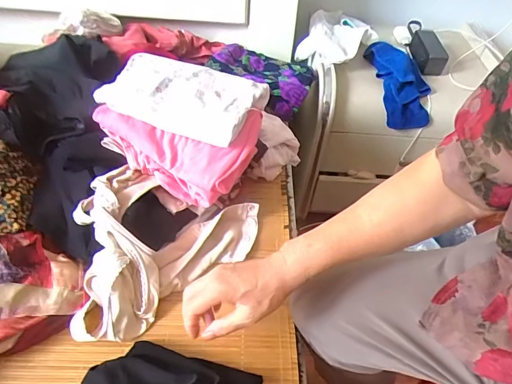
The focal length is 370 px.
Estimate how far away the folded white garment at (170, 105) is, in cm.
59.8
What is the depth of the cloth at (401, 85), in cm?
86.4
